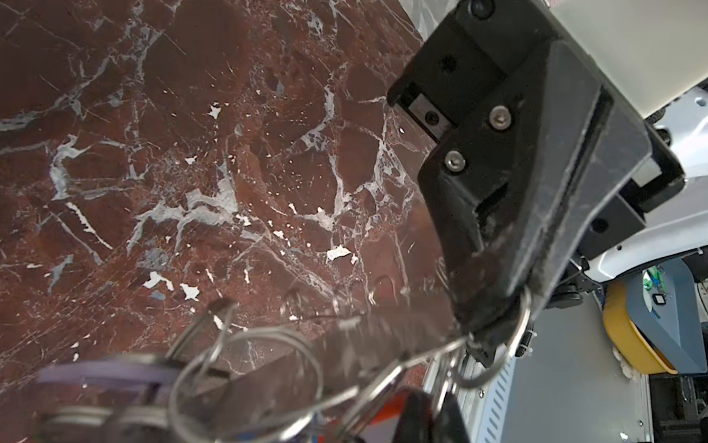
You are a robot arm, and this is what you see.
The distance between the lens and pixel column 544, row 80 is 10 cm.
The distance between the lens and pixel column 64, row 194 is 29 cm.
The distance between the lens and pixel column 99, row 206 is 30 cm.
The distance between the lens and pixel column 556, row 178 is 9 cm.
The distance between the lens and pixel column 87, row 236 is 29 cm.
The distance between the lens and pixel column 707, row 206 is 33 cm.
